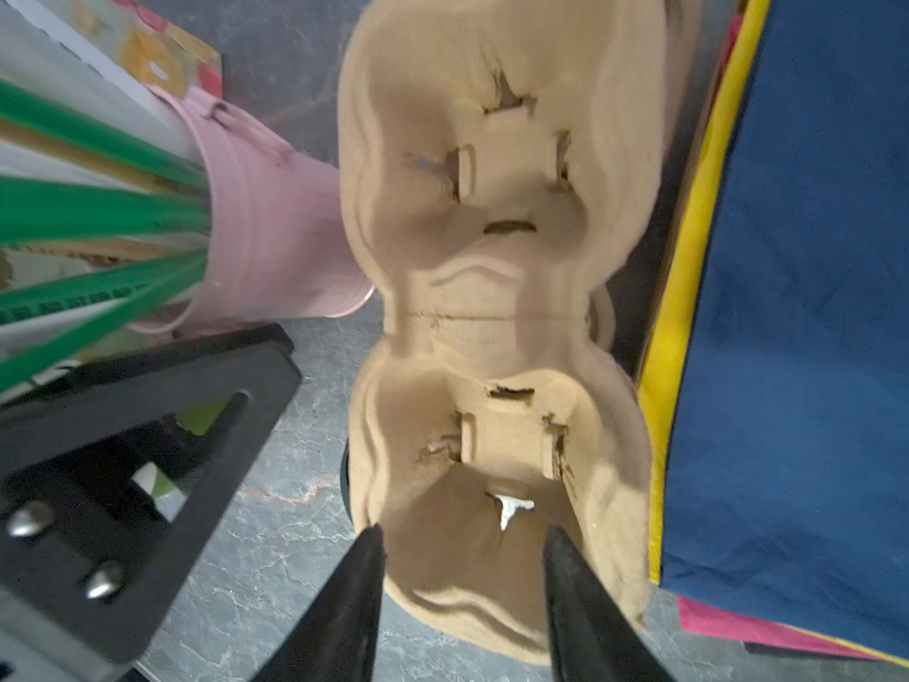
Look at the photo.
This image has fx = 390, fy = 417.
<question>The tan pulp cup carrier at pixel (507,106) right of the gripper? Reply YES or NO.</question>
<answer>YES</answer>
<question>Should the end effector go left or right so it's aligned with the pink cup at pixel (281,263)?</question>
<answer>left</answer>
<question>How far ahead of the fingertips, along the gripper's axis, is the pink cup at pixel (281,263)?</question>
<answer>10.2 centimeters</answer>
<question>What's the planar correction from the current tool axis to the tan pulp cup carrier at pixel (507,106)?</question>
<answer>2.1 centimeters right and 9.3 centimeters up</answer>
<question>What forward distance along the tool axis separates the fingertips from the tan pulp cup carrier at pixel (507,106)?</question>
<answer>11.6 centimeters</answer>
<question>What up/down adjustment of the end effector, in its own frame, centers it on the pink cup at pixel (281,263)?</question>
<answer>3.7 centimeters up</answer>
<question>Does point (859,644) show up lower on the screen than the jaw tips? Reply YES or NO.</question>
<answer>YES</answer>
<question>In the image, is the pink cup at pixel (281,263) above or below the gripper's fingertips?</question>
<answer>above</answer>
